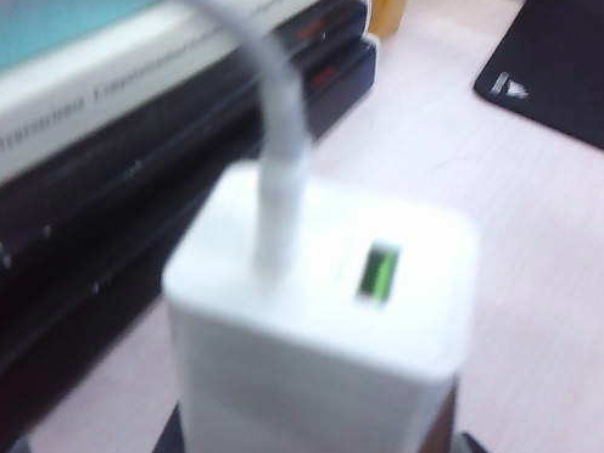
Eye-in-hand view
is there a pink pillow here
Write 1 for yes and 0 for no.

0

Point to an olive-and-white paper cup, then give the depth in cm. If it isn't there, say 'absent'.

absent

